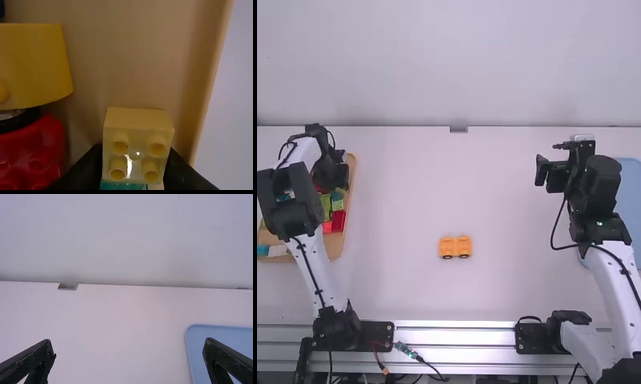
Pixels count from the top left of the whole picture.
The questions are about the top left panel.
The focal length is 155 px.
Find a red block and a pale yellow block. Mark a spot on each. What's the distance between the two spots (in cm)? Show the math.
Red block: pixel (33, 152), depth ≈ 6.7 cm
Pale yellow block: pixel (136, 136), depth ≈ 7.2 cm
Offset across the image ≈ 4.6 cm
Depth offset = 7.2 - 6.7 = 0.5 cm
Distance = √(offset across the image² + depth offset²) = √(4.6² + 0.5²) = 4.6 cm
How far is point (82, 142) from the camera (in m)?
0.094
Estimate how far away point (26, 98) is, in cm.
6.1
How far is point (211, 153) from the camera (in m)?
0.099
